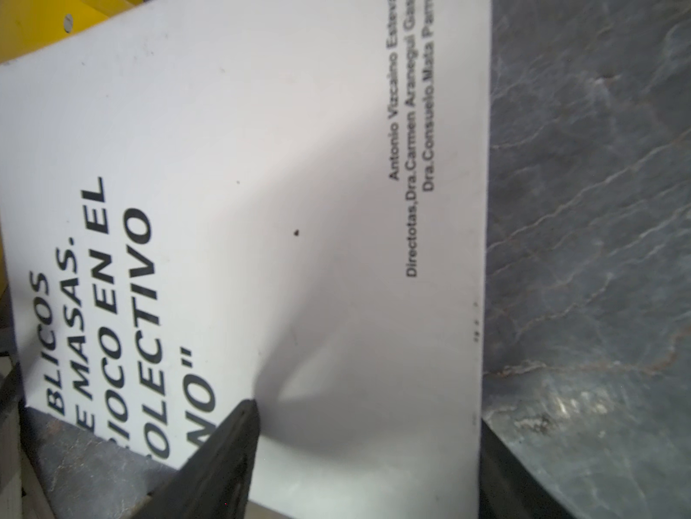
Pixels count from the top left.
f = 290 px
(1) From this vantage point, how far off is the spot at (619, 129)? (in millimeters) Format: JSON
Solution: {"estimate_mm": 84}
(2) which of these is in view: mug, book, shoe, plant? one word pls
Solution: Book
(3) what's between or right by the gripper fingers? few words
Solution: a white printed cover
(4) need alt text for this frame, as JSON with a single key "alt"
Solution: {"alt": "White cover with black Spanish text, seen sideways on a dark grey veined surface, with dark gripper fingers at the bottom edge"}
